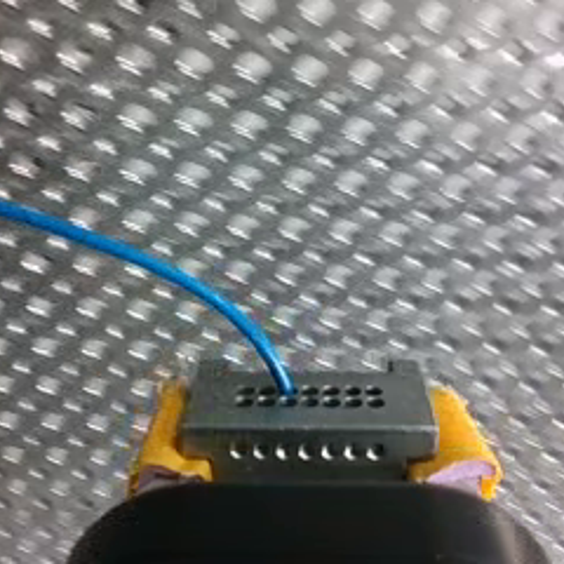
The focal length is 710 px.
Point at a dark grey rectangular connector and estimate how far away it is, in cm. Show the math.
Pixel: (344, 431)
Edge pixels: (182, 421), (433, 421)
Size in the image = 433 - 182 = 251 px
Physical size ≈ 4.0 cm
Depth = focal length · physical size / size in the image = 710 · 4.0 / 251 = 11.3 cm
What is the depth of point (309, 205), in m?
0.27
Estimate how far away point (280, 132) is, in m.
0.26
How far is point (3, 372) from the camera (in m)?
0.30
